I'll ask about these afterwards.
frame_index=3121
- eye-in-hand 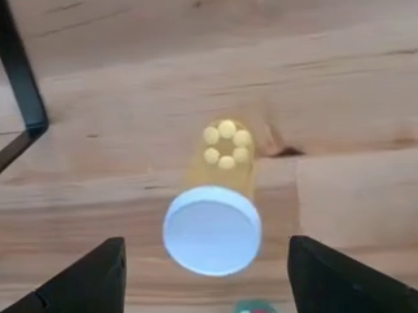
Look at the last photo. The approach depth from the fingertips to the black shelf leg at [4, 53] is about 8 cm.
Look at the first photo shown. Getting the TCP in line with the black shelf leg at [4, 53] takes 8 cm left and 4 cm up.
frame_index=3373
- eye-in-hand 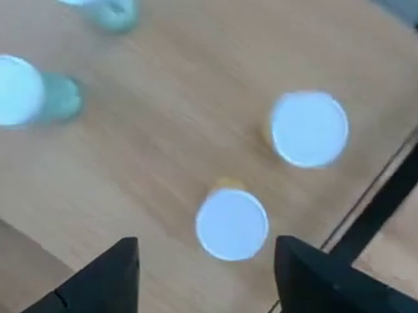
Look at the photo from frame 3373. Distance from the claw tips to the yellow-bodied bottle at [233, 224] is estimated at 4 cm.
